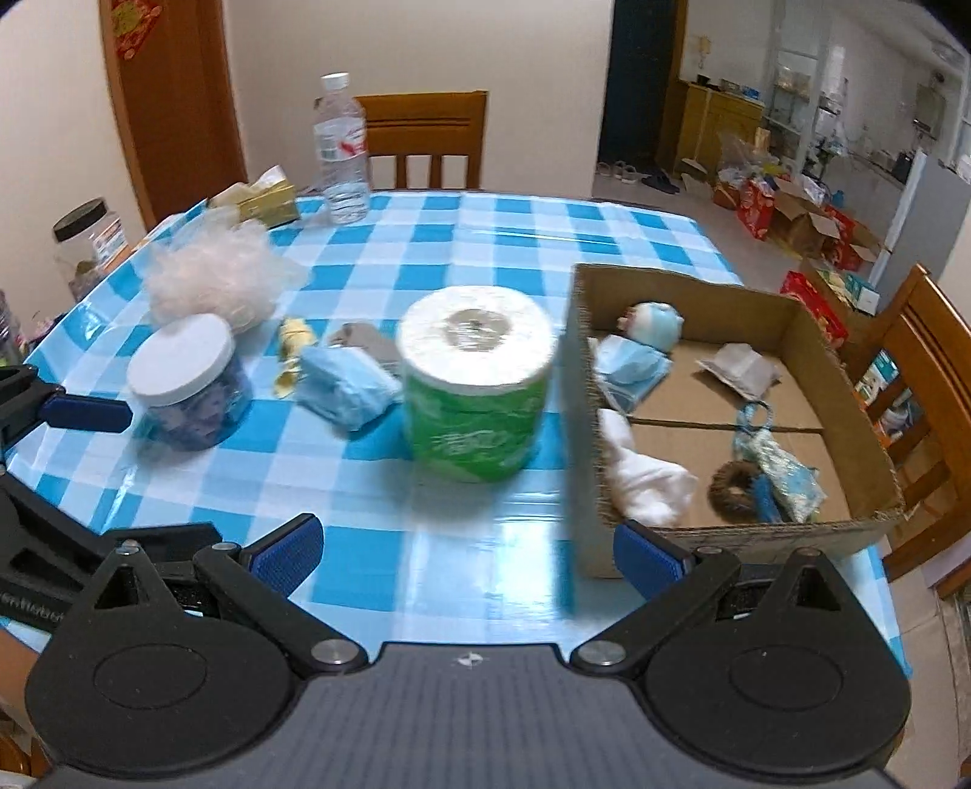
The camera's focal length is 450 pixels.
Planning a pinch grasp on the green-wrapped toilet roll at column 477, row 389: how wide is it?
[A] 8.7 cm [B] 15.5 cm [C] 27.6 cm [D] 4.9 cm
[A] 8.7 cm
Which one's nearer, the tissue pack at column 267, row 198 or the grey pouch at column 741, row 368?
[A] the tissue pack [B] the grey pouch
[B] the grey pouch
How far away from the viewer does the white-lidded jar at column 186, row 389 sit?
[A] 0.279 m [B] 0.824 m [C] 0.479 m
[A] 0.279 m
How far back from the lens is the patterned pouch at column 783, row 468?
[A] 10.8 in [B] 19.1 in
[A] 10.8 in
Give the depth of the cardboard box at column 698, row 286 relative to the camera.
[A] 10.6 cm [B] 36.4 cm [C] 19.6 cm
[B] 36.4 cm
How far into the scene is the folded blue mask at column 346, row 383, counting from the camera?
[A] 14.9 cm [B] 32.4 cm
[B] 32.4 cm
